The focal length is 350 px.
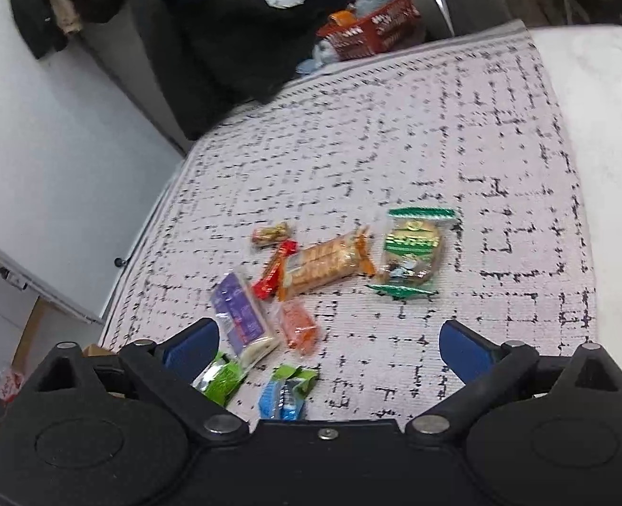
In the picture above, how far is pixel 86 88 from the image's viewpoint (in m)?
1.208

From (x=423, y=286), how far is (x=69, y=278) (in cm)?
142.8

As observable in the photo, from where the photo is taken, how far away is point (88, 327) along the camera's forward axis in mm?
1465

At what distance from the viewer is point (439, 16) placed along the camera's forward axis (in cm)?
52.4

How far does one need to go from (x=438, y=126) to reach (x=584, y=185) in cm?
17.6

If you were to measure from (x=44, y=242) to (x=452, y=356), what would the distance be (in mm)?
1490

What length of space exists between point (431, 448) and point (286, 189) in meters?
0.415

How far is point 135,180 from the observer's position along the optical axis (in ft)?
4.811

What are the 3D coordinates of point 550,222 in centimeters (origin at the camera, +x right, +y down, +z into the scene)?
(19.5, -2.3, 24.2)

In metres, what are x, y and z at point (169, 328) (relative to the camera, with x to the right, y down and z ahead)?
(-0.188, 0.102, 0.438)

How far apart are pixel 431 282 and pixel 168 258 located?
407mm

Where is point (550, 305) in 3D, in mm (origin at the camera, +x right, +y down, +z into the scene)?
(173, 40, 213)

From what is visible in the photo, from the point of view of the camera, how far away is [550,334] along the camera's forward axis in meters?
0.203

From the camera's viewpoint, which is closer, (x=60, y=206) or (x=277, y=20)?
(x=277, y=20)

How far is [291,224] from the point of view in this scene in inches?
16.20

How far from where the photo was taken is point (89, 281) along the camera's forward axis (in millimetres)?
1281

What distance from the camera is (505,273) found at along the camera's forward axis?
0.800 feet

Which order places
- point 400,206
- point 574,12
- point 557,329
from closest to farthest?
point 557,329
point 400,206
point 574,12

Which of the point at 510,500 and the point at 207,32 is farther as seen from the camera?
the point at 207,32

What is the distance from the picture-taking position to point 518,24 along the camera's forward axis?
37.2 cm

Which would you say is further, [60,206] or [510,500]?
[60,206]

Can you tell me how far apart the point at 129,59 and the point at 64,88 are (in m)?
0.317

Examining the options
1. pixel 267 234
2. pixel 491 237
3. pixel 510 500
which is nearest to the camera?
pixel 510 500
